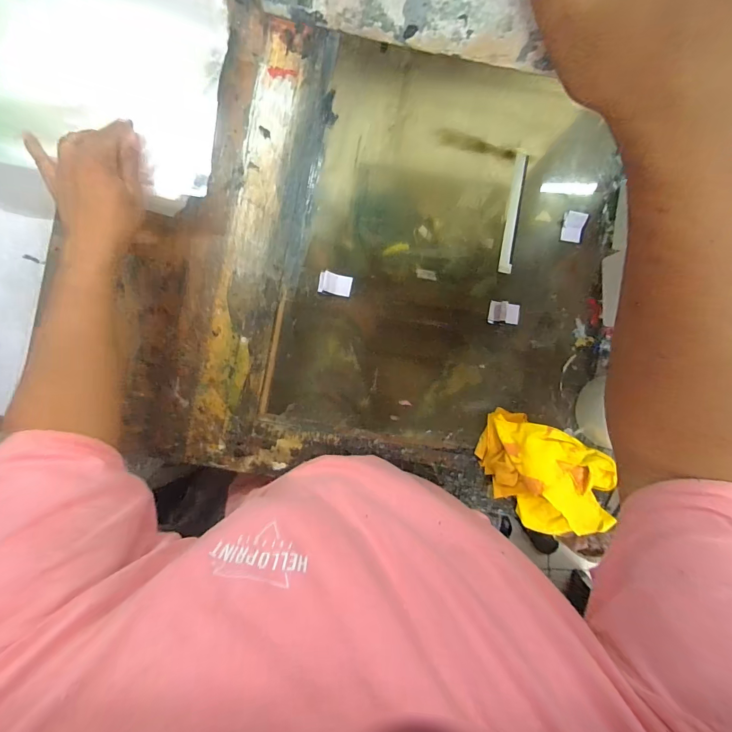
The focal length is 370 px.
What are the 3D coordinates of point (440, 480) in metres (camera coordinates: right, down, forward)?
(0.100, 0.152, 0.488)

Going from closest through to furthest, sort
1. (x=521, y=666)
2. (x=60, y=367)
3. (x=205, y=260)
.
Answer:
(x=521, y=666) < (x=60, y=367) < (x=205, y=260)

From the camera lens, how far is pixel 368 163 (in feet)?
1.64

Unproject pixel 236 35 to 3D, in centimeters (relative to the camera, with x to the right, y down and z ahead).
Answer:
(-17.6, -44.9, 49.8)

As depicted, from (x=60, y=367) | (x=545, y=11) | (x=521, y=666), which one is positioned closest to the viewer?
(x=545, y=11)

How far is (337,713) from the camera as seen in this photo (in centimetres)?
18.5

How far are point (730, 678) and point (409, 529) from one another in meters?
0.20

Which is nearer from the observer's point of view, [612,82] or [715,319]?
[612,82]

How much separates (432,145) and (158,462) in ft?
1.80

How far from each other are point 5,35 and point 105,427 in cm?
51.5

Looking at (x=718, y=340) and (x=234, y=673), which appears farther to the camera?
(x=718, y=340)

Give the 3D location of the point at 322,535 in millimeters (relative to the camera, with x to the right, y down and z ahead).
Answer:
(-34, 135, 292)

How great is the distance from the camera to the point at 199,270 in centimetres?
48.5

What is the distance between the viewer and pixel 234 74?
1.623ft

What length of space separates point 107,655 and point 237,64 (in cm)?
63.6

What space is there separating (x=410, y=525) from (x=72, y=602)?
243 mm

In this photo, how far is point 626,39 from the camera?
161 mm

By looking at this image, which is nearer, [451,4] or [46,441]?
[451,4]

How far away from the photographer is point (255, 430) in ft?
1.58

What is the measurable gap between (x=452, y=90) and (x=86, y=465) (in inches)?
24.35

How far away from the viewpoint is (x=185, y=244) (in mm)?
485

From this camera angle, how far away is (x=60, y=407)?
353 mm

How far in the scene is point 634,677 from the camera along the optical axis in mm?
210
